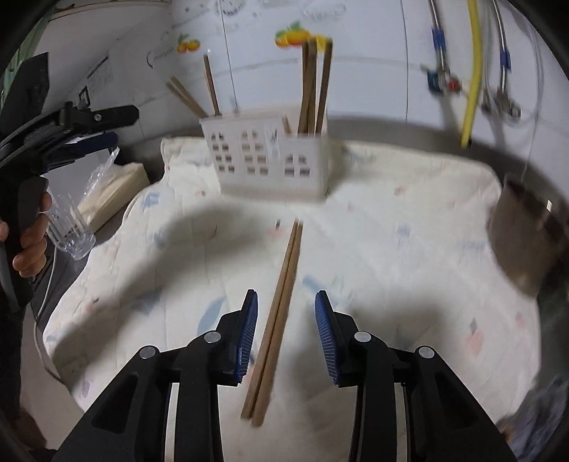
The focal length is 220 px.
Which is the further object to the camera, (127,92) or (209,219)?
(127,92)

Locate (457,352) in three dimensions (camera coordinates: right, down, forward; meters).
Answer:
(0.159, 0.102, 0.134)

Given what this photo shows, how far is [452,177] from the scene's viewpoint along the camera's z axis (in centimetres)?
29.7

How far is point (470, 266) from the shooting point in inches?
7.89

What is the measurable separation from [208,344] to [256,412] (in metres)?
0.106

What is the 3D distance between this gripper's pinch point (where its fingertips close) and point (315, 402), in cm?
9.0

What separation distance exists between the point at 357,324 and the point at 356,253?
9.0 cm

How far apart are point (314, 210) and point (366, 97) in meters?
0.231

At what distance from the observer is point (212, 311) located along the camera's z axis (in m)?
0.207

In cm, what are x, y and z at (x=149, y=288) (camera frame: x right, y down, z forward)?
(-17.1, 5.9, 23.7)

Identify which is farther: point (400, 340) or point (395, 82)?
point (395, 82)

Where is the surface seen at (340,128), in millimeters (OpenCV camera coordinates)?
(99, -199, 338)

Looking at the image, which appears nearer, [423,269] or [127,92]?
[423,269]

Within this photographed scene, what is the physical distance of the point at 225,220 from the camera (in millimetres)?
319

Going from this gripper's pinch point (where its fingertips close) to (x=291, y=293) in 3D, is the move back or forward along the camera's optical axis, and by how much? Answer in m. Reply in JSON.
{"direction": "forward", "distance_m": 0.085}

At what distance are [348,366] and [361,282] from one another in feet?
0.513

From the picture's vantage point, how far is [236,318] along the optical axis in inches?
3.72

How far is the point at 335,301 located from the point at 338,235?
0.096 m

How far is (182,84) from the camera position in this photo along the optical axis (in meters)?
0.361

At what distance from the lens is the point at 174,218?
0.345 meters

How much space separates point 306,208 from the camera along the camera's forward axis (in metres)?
0.319

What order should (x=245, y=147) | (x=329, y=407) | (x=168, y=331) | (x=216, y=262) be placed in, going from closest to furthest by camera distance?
(x=329, y=407)
(x=168, y=331)
(x=216, y=262)
(x=245, y=147)

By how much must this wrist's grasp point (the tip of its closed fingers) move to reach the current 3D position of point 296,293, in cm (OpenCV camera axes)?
(1.1, 1.5, 8.5)

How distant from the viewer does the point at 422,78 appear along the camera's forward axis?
23.8cm

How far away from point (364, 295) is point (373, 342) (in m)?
0.135

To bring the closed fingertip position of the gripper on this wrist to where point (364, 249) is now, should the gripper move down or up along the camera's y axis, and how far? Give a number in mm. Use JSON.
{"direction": "up", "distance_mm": 27}

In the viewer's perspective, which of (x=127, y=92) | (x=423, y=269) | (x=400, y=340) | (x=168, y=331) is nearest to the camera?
(x=400, y=340)
